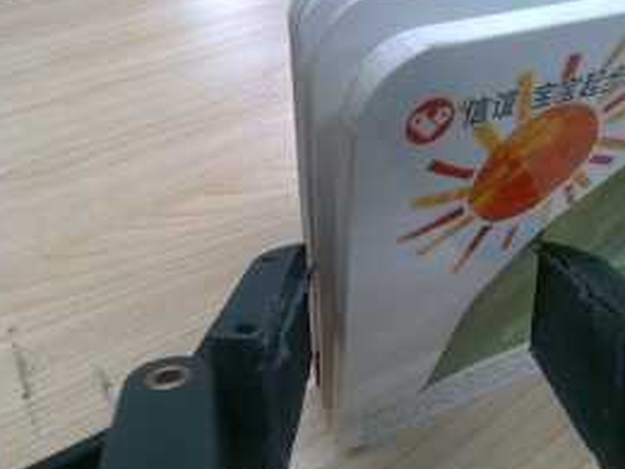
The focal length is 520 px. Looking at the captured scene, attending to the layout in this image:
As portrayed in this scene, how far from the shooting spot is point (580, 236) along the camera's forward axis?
0.324 feet

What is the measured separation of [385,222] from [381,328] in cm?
2.5

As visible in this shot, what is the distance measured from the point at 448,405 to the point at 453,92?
0.387ft

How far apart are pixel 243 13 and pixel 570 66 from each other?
29.8 cm

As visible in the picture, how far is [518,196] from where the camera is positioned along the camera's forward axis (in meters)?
0.082

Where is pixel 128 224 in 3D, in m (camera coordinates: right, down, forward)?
(-0.072, -0.004, 0.214)

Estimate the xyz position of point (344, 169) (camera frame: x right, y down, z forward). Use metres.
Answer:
(0.005, -0.009, 0.071)

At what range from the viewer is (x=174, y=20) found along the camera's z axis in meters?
0.326

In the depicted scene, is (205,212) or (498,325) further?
(205,212)

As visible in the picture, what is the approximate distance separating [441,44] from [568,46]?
19mm

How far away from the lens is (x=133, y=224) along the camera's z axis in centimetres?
21.4

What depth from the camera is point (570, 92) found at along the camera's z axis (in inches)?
3.20

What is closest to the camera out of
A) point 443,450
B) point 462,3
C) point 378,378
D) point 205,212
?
point 462,3

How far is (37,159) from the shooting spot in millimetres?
241

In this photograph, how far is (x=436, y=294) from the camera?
0.093 m

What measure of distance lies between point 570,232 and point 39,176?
21.6cm

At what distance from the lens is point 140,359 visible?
0.175 metres

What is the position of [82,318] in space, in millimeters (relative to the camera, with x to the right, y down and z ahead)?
(-78, 29, 186)

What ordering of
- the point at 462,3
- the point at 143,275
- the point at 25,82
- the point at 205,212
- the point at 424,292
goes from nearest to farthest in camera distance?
the point at 462,3 → the point at 424,292 → the point at 143,275 → the point at 205,212 → the point at 25,82

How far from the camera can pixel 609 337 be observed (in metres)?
0.069

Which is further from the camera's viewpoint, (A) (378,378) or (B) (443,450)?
(B) (443,450)

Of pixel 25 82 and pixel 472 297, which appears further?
pixel 25 82
